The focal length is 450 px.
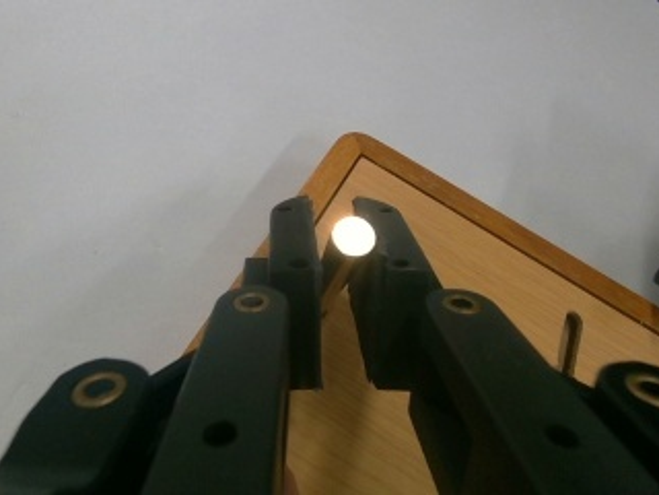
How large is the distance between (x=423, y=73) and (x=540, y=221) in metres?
0.082

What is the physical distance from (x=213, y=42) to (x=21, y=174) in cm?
8.1

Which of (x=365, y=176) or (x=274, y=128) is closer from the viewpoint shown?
(x=365, y=176)

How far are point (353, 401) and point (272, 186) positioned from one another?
0.251 ft

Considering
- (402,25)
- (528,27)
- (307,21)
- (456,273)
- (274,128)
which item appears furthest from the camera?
(528,27)

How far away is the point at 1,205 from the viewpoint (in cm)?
10.8

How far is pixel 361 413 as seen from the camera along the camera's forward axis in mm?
93

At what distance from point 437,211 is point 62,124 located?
0.361ft

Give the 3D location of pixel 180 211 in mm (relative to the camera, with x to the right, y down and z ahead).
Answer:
(-44, -11, 128)

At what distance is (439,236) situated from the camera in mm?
122

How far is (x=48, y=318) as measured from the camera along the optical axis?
10.4cm

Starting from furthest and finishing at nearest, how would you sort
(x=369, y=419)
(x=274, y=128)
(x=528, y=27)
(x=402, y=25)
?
(x=528, y=27) > (x=402, y=25) > (x=274, y=128) > (x=369, y=419)

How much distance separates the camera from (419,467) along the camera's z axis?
0.305 ft

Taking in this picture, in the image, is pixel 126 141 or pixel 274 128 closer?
pixel 126 141

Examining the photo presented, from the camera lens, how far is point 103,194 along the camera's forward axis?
12.0cm

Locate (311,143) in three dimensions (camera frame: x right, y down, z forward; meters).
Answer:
(-0.006, -0.037, 0.158)

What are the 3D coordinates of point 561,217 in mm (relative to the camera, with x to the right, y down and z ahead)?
(101, -13, 201)

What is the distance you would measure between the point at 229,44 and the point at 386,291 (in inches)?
5.03

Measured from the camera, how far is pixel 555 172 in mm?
213

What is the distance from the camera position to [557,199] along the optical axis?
0.673 ft

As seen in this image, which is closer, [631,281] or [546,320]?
[546,320]

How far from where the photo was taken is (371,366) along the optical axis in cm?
7.6

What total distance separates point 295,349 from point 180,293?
2.27 inches
